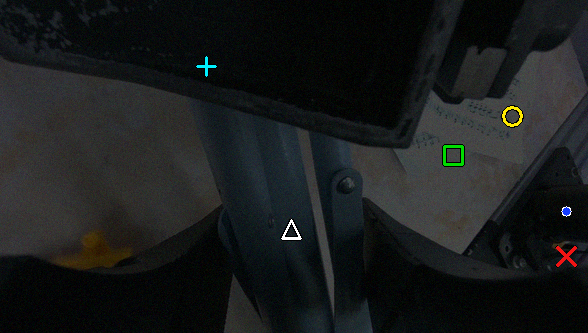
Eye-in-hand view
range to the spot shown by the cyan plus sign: 0.055m
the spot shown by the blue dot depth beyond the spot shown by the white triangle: 0.212m
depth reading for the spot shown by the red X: 0.337m
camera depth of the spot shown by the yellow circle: 0.317m
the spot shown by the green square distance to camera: 0.292m
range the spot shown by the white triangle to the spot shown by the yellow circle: 0.326m
